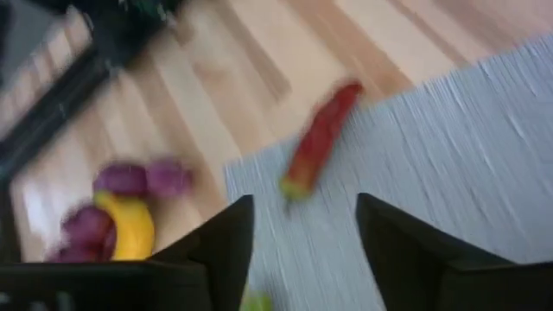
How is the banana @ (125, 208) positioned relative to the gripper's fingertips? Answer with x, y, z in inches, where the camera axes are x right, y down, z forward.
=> (-6.7, 1.3, 7.1)
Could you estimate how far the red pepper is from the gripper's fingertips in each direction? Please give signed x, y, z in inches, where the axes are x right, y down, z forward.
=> (0.3, 0.1, 5.6)
